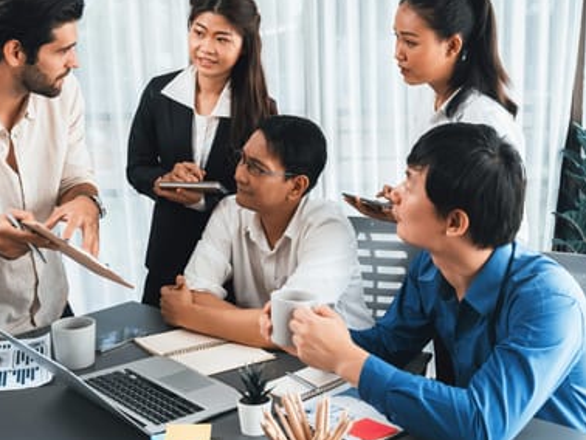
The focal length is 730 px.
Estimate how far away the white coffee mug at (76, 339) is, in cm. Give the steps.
Edge pixels: (73, 316), (73, 370)
Physical size ≈ 11.3 cm
Size in pixels = 370 - 316 = 54 px
Depth = focal length * physical size / size in pixels = 730 * 11.3 / 54 = 152.8 cm
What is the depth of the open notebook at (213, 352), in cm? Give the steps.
Edge pixels: (134, 340), (275, 356)
Physical size ≈ 31.3 cm
Size in pixels = sqrt((275 - 134)^2 + (356 - 340)^2) = 142 px
Depth = focal length * physical size / size in pixels = 730 * 31.3 / 142 = 160.9 cm
